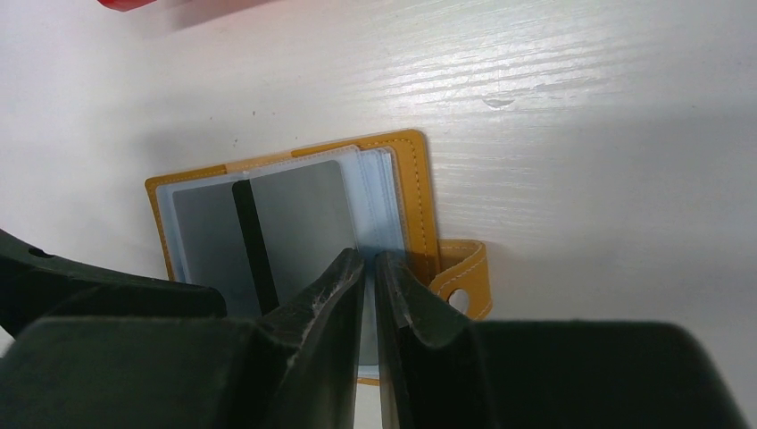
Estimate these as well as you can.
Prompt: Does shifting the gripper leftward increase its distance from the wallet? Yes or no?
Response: No.

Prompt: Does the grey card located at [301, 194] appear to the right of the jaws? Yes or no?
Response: No.

